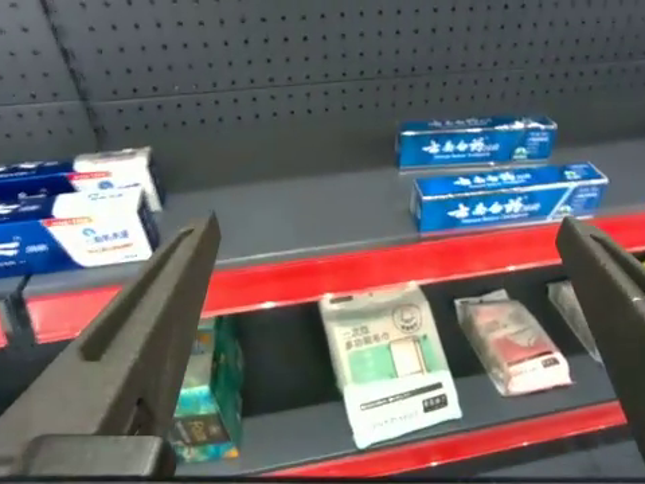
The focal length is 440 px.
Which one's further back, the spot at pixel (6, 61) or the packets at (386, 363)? The packets at (386, 363), it's more distant.
